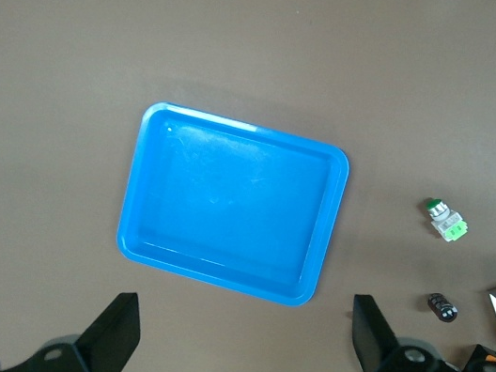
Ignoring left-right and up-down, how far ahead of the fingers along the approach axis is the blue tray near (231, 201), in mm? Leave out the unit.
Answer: 438
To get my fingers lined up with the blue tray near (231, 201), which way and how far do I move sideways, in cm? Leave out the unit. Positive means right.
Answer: -5.2
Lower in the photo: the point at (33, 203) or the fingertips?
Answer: the fingertips
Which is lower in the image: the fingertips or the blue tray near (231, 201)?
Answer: the fingertips
